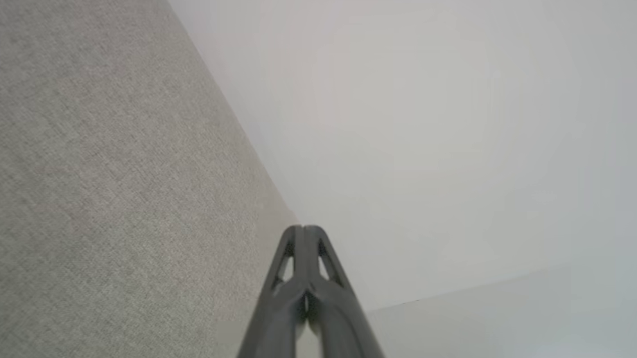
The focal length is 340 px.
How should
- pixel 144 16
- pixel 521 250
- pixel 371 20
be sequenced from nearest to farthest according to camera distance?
pixel 144 16, pixel 371 20, pixel 521 250

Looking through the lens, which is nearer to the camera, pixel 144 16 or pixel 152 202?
pixel 152 202

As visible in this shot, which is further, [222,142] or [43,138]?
[222,142]

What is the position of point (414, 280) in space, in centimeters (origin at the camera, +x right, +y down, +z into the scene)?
(22.5, 24.2, 81.9)

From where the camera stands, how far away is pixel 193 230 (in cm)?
24.5

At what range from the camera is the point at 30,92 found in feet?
0.546

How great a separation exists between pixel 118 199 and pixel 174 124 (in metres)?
0.097

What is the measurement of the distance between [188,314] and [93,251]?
0.074 meters

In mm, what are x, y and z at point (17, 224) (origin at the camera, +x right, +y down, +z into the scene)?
(-131, 20, 141)

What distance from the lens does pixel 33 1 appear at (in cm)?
18.8

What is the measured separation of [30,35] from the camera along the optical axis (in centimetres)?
17.7

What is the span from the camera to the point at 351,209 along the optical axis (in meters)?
0.710

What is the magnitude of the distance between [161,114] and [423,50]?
413 mm

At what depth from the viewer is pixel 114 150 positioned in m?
0.203

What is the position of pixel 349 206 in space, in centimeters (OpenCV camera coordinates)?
(6.2, 5.7, 70.6)

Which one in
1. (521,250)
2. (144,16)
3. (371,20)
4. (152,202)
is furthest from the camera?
(521,250)

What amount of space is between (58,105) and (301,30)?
40.6cm

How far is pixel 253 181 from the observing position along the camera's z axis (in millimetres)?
382

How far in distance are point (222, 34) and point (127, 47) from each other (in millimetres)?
298

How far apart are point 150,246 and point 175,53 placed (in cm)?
20.7

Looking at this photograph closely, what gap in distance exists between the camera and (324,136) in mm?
619

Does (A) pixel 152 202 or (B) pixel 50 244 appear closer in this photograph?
(B) pixel 50 244

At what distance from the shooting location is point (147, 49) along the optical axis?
281mm
